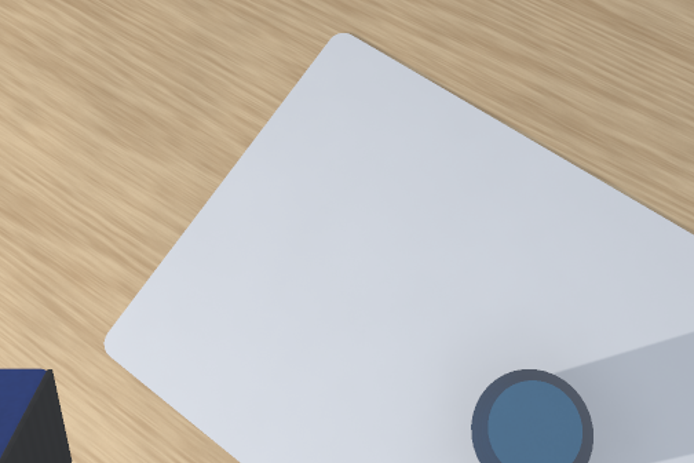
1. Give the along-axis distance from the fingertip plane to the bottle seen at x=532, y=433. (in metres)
0.123 metres
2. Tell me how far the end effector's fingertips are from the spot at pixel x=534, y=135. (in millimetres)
326 millimetres
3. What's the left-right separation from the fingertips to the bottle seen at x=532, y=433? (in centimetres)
Right 4.6 centimetres
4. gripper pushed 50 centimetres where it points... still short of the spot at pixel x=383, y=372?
No
